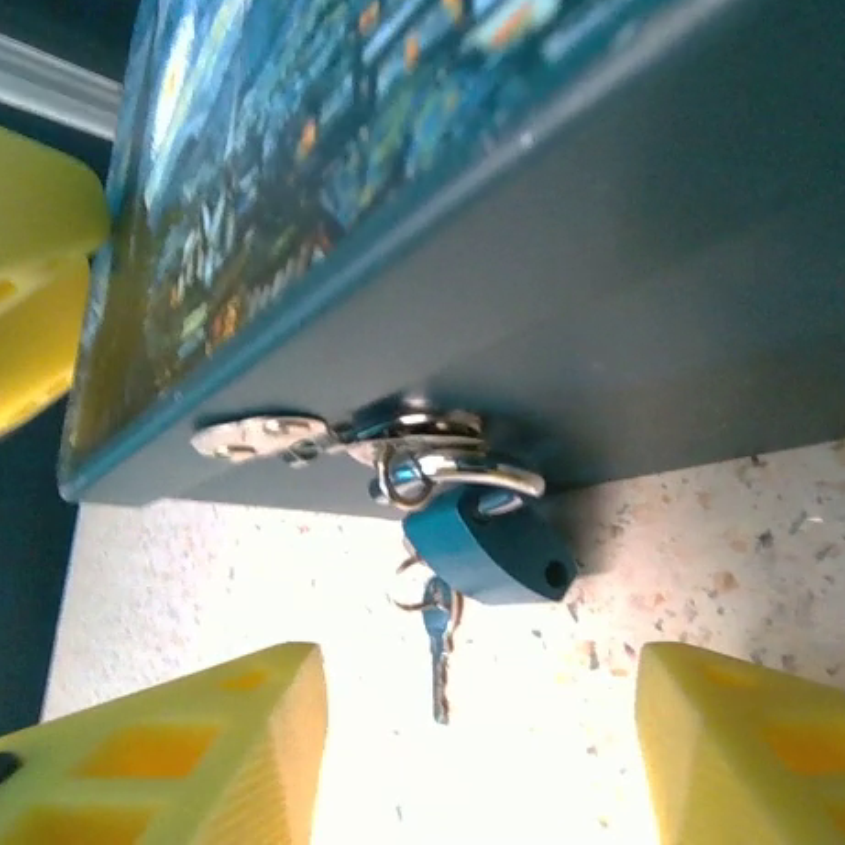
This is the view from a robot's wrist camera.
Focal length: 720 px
If this photo were rotated 180 degrees, which would then sit nearer the bottom edge, the catch near (279,437) or the key near (438,662)?
(A) the catch
(B) the key
(A) the catch

Suppose a robot labels objects in order along a horizontal pass, and the catch near (279,437) gets an earlier label than the padlock near (488,550). Did it start at the left or right?
(A) right
(B) left
(B) left

Tracing a straight line with your finger from the key near (438,662) toward the catch near (279,437), do you move left or right?
(A) left
(B) right
(A) left

If the photo is revealed on screen with a downward wipe, which of the catch near (279,437) or the key near (438,662) shows up first?
(A) the key
(B) the catch
(B) the catch

